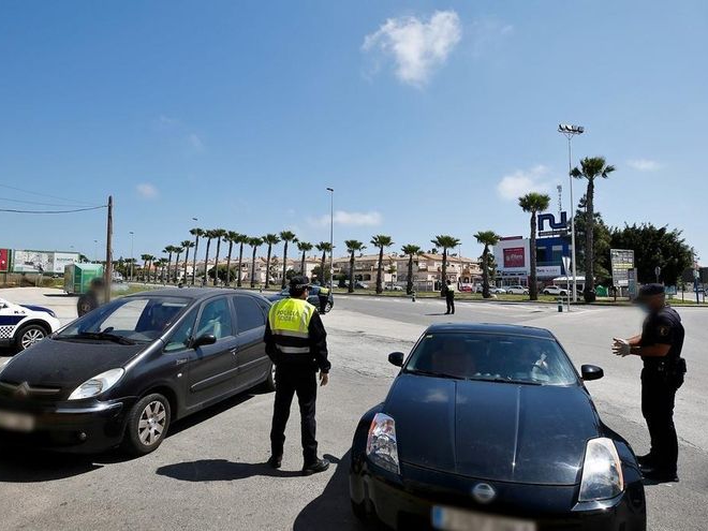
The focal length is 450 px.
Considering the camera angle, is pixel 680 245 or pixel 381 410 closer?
pixel 381 410

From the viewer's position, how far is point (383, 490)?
2643 mm

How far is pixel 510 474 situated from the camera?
2.49 metres

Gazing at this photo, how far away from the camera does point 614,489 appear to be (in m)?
2.56

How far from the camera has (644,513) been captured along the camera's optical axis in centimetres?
263

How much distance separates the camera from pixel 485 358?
4.01m

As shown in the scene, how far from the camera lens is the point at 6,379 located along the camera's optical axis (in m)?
3.93

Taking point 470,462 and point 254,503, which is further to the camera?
point 254,503

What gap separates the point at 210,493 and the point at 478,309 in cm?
2601

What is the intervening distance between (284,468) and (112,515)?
4.62 ft

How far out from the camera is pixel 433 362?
405 centimetres

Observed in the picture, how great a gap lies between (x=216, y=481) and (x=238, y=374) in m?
1.92

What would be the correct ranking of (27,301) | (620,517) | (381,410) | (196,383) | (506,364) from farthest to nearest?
1. (27,301)
2. (196,383)
3. (506,364)
4. (381,410)
5. (620,517)

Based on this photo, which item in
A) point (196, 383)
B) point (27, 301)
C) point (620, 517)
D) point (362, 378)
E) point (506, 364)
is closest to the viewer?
point (620, 517)

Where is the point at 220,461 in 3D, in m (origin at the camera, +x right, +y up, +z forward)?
(-1.23, -1.81, 4.12)

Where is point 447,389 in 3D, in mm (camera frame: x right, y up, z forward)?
(720, -962, 3502)

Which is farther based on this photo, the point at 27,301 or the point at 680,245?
the point at 680,245

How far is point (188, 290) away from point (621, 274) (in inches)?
1529

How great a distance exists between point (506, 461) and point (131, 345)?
11.8ft

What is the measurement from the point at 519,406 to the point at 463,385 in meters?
0.49

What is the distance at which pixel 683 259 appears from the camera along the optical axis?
5553 cm

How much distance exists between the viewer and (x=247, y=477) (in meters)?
3.81

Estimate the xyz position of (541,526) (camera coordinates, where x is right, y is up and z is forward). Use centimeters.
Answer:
(93, -130, 228)
